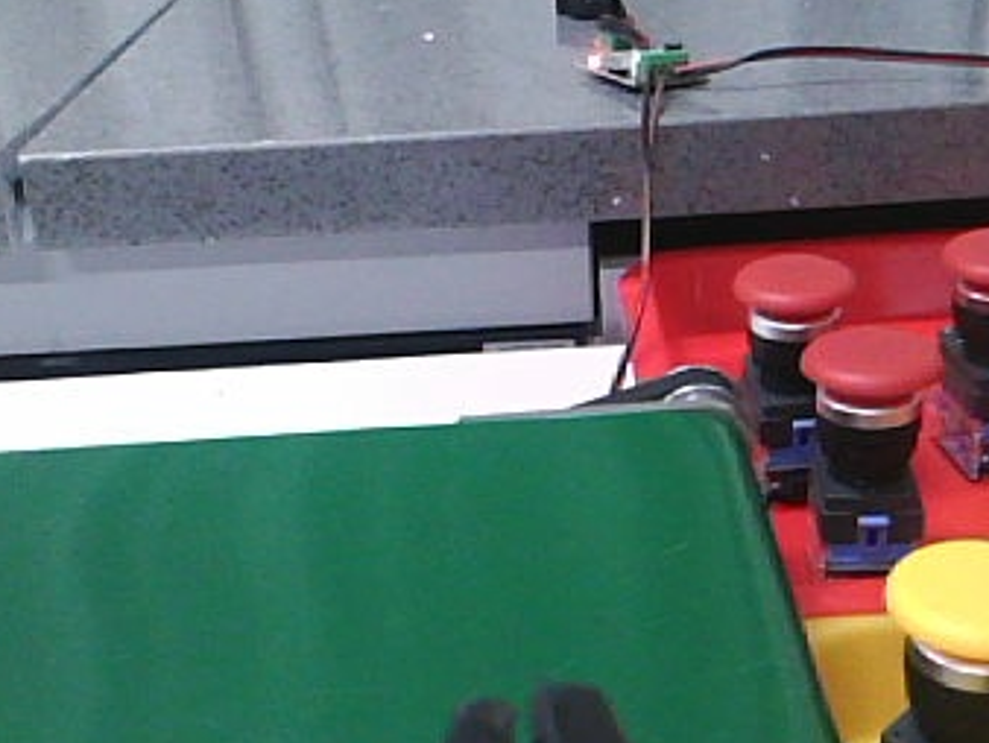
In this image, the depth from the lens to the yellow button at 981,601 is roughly 0.29 m.
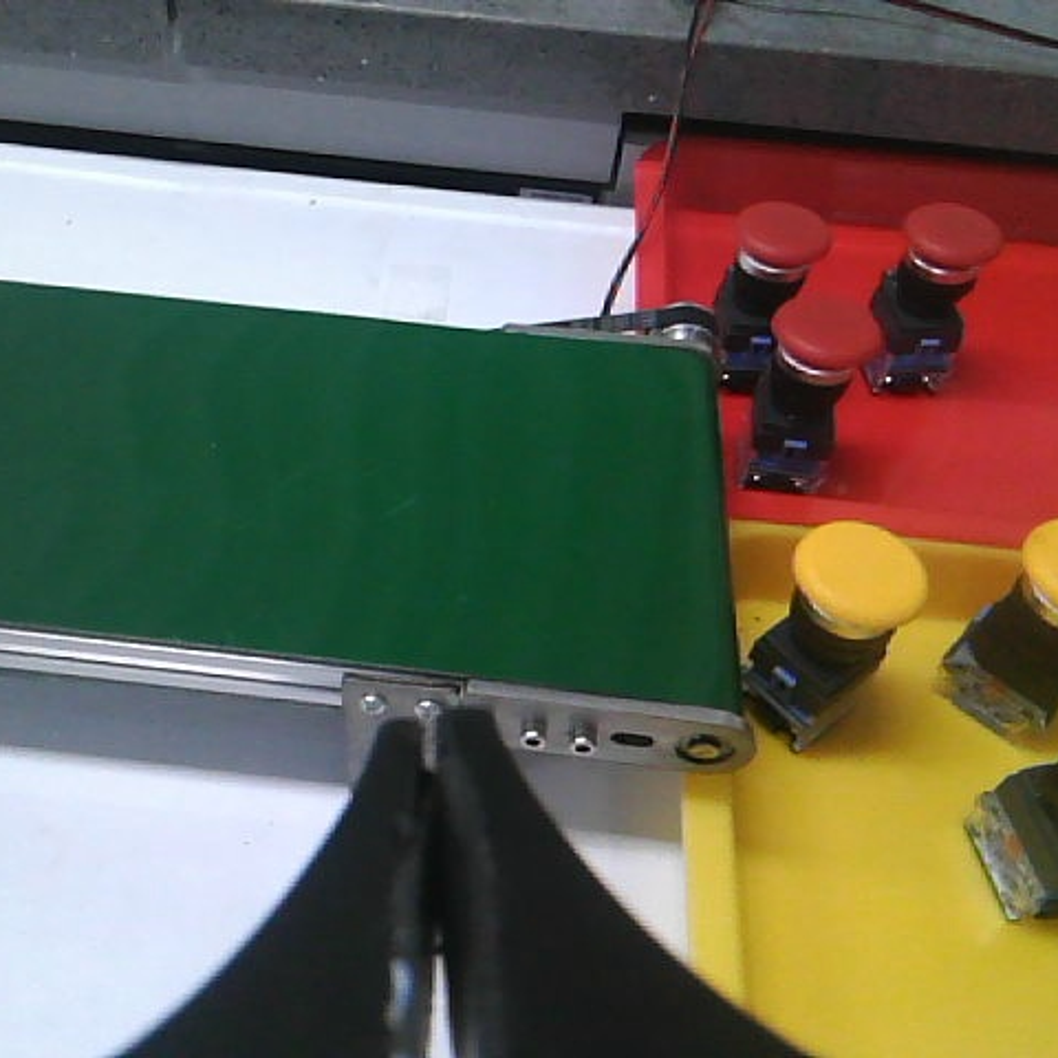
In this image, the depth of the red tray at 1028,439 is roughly 0.46 m.
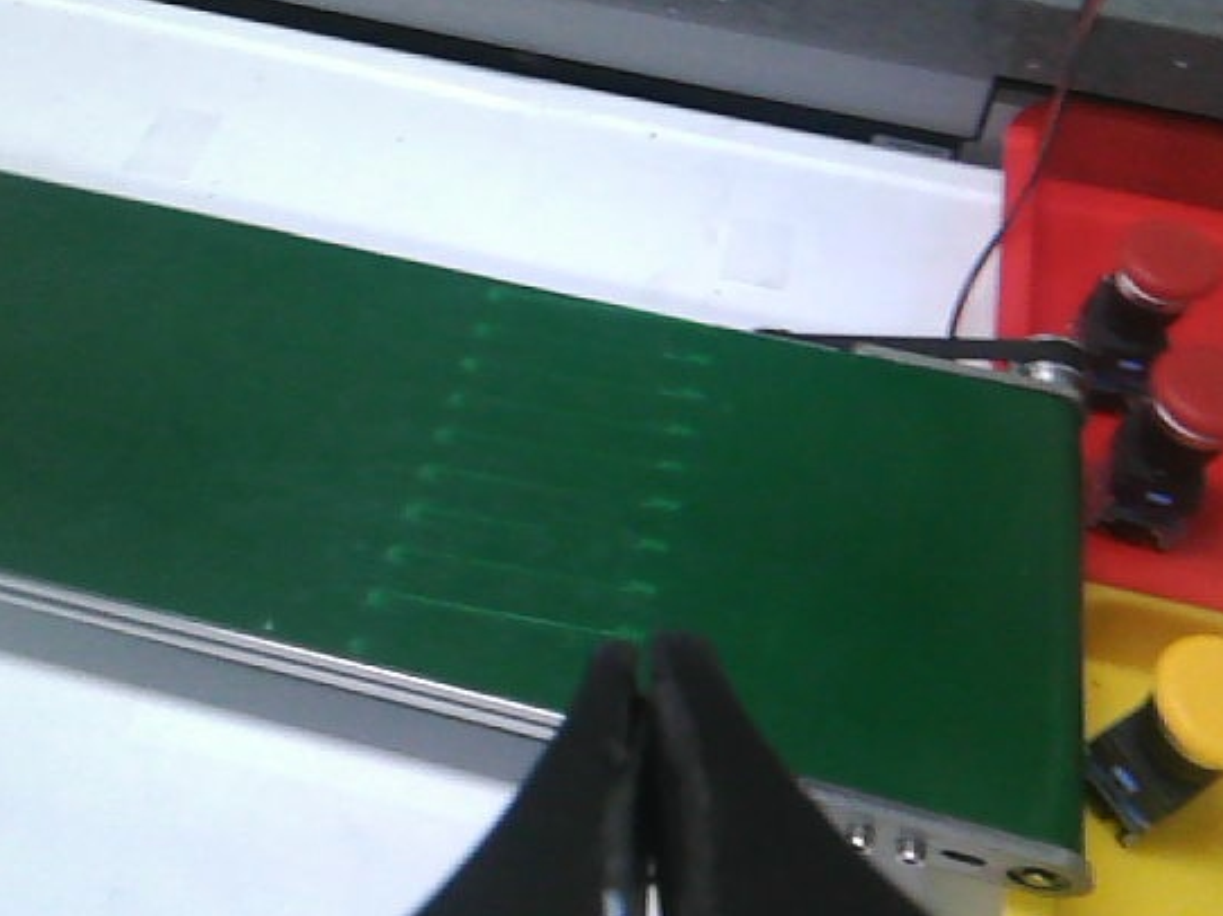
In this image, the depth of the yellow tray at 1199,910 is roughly 0.34 m.
